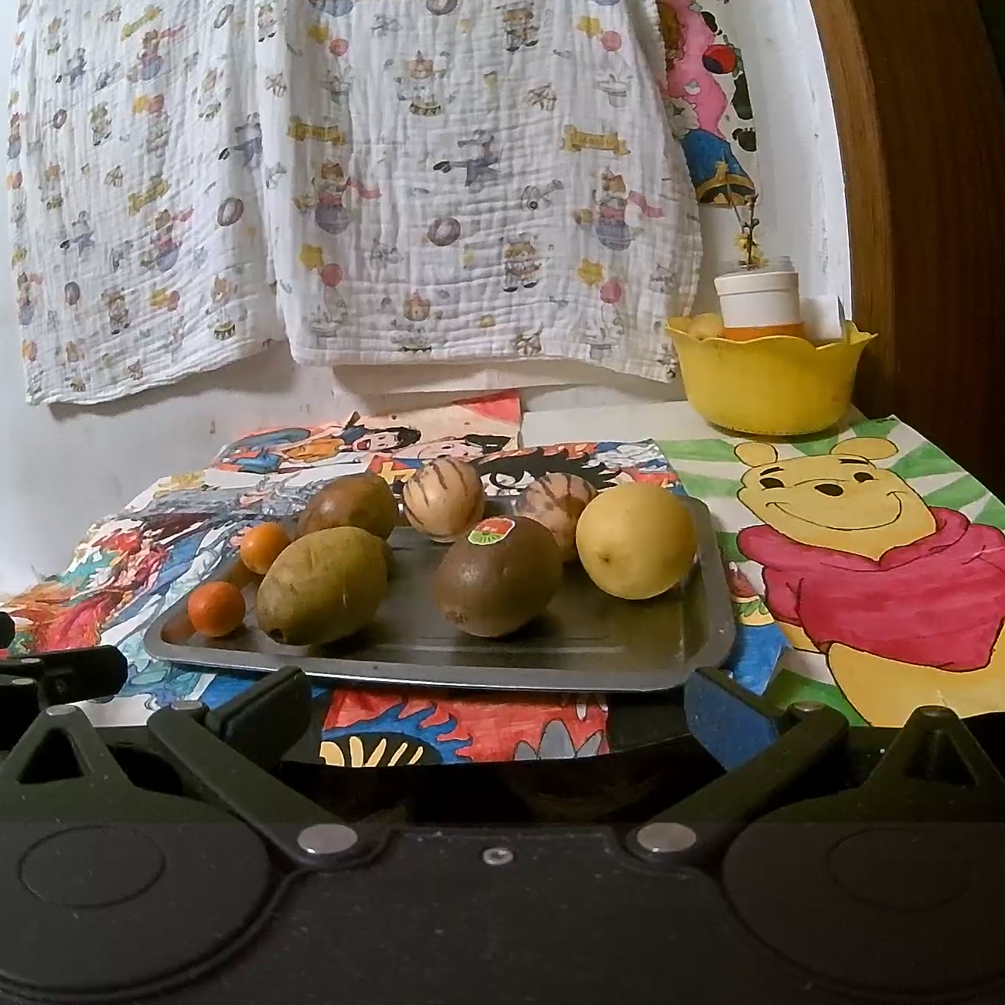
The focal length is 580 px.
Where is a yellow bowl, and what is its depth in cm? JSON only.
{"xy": [765, 382], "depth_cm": 44.1}
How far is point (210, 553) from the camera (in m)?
0.40
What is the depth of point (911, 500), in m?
0.34
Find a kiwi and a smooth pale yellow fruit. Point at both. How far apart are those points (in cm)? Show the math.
Kiwi: pixel (498, 577), depth ≈ 24.2 cm
Smooth pale yellow fruit: pixel (635, 541), depth ≈ 25.0 cm
Difference in the image plane ≈ 6.2 cm
Depth difference = 25.0 - 24.2 = 0.8 cm
Straight-line distance = sqrt(difference in the image plane^2 + depth difference^2) = sqrt(6.2^2 + 0.8^2) = 6.3 cm
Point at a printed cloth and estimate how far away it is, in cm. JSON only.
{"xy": [353, 185], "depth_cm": 53.7}
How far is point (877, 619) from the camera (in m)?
0.24
